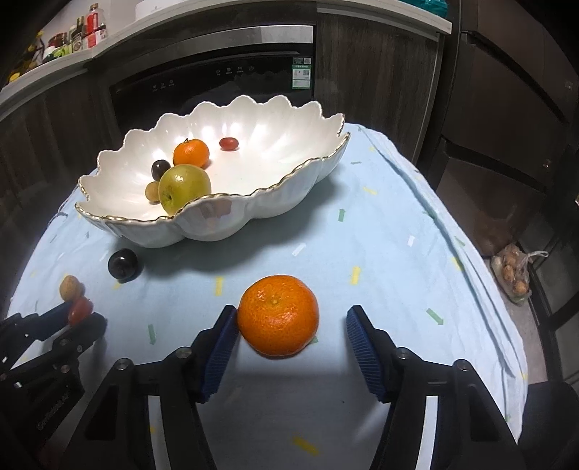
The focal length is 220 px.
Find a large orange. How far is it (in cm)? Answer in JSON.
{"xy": [278, 315], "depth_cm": 10.0}
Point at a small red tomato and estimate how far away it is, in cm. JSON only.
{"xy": [228, 144], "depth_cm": 26.4}
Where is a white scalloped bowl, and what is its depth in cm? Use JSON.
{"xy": [290, 147], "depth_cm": 25.1}
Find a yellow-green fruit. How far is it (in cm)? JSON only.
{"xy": [184, 183], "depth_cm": 15.5}
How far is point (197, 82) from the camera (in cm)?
40.2
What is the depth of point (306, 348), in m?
0.12
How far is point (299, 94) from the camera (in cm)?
44.6
